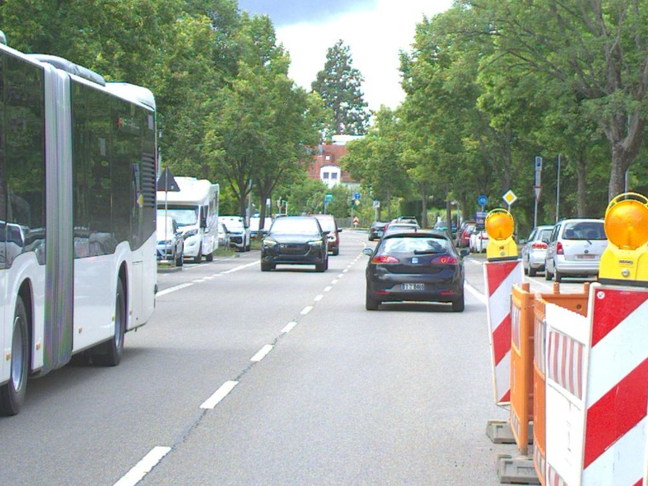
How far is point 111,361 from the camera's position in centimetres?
2364

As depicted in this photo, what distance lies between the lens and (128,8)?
48269 mm

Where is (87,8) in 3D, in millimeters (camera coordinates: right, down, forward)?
(-5323, -5252, 49744)

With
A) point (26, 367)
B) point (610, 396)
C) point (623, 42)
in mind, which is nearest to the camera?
point (610, 396)

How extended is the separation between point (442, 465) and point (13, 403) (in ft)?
14.2

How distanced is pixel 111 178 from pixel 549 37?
49.4 m

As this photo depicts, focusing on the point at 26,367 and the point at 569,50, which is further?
the point at 569,50

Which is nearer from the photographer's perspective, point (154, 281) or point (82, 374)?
point (82, 374)

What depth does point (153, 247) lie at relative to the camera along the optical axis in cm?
2413

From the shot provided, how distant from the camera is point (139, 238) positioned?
2290cm

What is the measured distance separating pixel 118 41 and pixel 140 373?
91.9 feet

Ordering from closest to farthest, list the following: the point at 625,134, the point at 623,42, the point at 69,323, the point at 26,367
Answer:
1. the point at 26,367
2. the point at 69,323
3. the point at 623,42
4. the point at 625,134

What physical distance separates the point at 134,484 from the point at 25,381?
355cm

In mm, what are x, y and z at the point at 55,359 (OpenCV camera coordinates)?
(-2215, 958, 18211)

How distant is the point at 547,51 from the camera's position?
69.9 meters

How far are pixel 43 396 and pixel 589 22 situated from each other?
182 feet

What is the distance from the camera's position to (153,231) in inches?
952

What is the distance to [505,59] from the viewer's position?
258 ft

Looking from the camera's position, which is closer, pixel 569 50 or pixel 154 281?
pixel 154 281

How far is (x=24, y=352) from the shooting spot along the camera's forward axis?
16550 millimetres

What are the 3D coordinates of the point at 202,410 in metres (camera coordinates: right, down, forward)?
(-1.01, 1.38, 18.36)

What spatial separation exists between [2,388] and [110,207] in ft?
17.8

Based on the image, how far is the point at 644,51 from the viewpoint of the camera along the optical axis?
7781 cm
